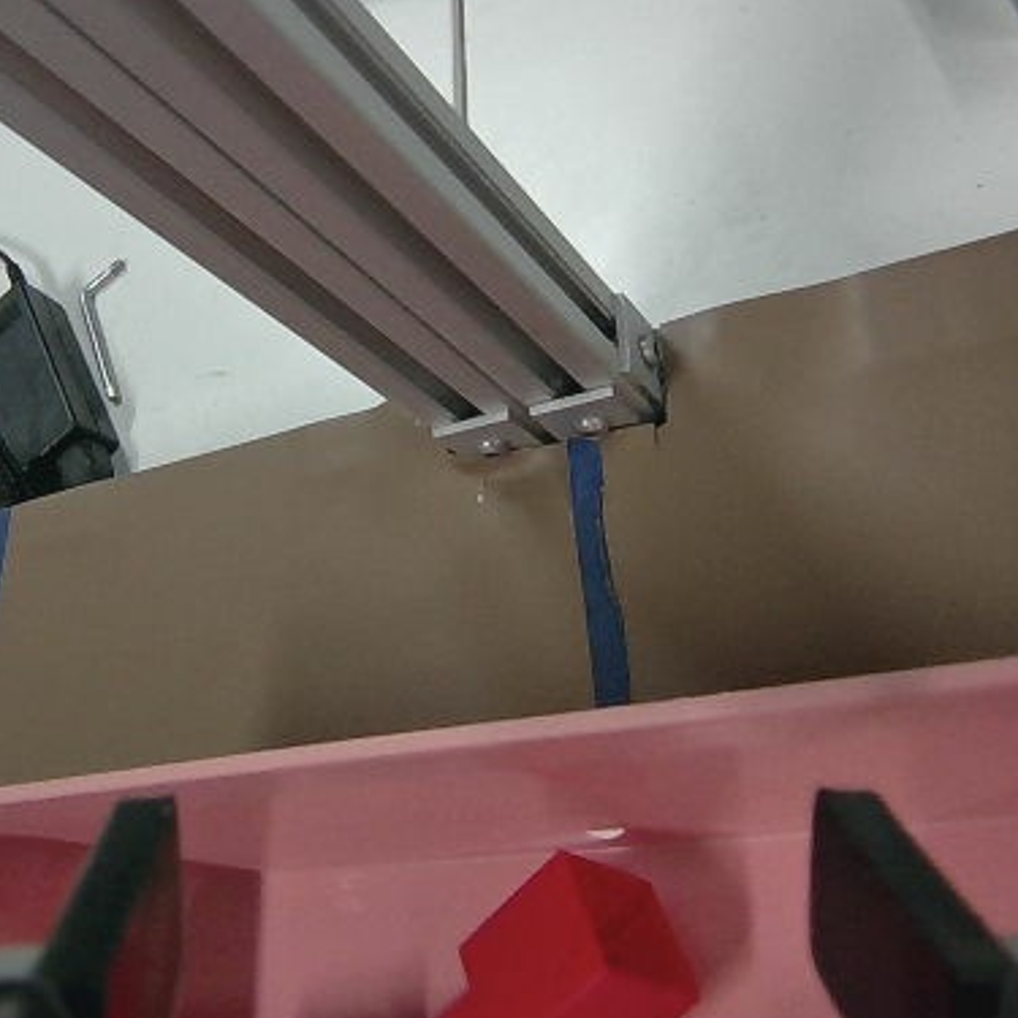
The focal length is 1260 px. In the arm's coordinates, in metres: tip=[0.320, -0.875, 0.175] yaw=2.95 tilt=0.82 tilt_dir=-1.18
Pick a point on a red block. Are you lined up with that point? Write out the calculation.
Red block: pixel (568, 959)
Where the gripper would land if lowered vertically: (836, 965)
Gap right in the picture ≈ -0.050 m
Gap up in the picture ≈ 0.002 m
Picture right, in the arm's axes = (cos(yaw), sin(yaw)) = (cos(2.95), sin(2.95)) = (-0.982, 0.190)
Picture up, in the arm's axes = (-sin(yaw), cos(yaw)) = (-0.190, -0.982)
Move = gap right · picture right + gap up · picture up = -0.050 · (-0.982, 0.190) + 0.002 · (-0.190, -0.982) = (0.049, -0.011) m
Target = tip + move = (0.320, -0.875) + (0.049, -0.011) = (0.369, -0.886) m
Length of the move = √(0.049² + (-0.011)²) = 0.050 m
Lined up (within 0.02 m)? 0.050 ≥ 0.02, so no
